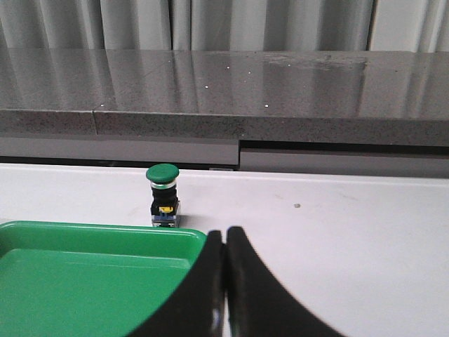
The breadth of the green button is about 36 mm.
